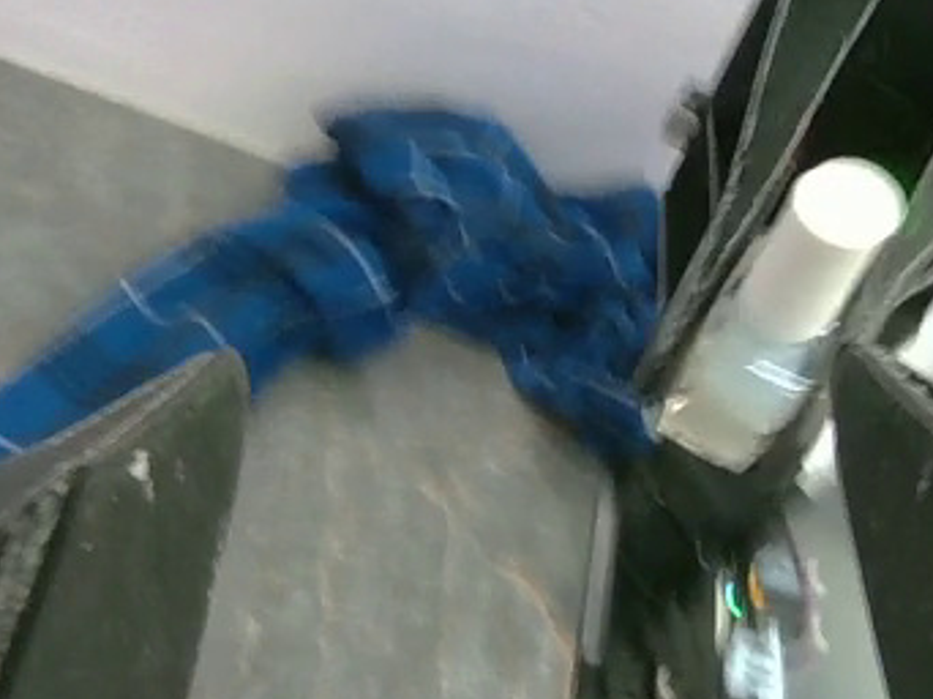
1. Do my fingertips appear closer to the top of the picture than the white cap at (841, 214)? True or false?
False.
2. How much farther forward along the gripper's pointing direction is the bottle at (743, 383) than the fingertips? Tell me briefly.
Roughly 20mm.
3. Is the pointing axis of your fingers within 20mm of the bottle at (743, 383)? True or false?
False.
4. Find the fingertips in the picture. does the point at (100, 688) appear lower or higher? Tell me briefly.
In the picture, the point at (100, 688) appears lower than the fingertips.
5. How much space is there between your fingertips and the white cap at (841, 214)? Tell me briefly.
Distance is 54mm.
